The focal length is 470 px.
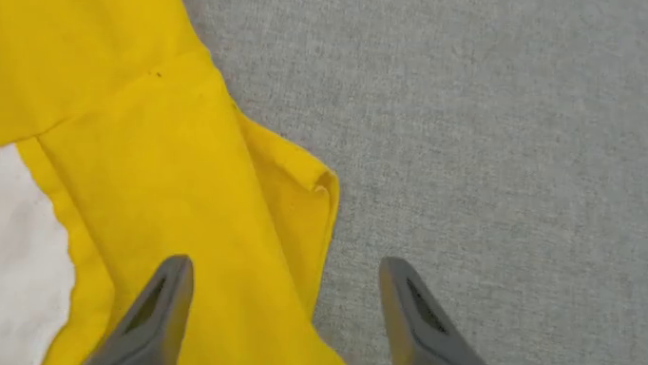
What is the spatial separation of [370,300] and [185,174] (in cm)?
7.3

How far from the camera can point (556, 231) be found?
178mm

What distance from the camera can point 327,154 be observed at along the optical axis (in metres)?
0.169

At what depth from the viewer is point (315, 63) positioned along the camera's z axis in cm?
18.4

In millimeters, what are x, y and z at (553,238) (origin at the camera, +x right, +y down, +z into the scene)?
(85, 21, 177)

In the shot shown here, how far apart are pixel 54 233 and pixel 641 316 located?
0.203 metres

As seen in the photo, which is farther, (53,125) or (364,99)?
(364,99)

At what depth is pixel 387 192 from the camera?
16.9cm

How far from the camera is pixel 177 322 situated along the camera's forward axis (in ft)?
0.296

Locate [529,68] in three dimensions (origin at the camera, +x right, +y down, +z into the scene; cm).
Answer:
(8.6, -4.7, 20.9)

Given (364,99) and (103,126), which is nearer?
(103,126)

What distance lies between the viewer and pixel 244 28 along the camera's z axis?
184mm

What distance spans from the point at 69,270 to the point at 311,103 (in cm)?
9.9

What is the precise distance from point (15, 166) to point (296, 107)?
94 millimetres

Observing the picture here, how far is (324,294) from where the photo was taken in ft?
0.491

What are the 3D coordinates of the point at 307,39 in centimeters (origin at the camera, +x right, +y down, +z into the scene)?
(-0.7, -5.4, 18.8)

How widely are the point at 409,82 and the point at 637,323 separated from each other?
0.123m

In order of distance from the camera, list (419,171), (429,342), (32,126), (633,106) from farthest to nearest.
1. (633,106)
2. (419,171)
3. (32,126)
4. (429,342)

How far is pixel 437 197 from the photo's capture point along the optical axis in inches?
6.79

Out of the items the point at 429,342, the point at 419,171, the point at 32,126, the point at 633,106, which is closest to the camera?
the point at 429,342

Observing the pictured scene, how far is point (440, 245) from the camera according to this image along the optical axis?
165mm

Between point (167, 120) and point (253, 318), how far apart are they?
0.070m
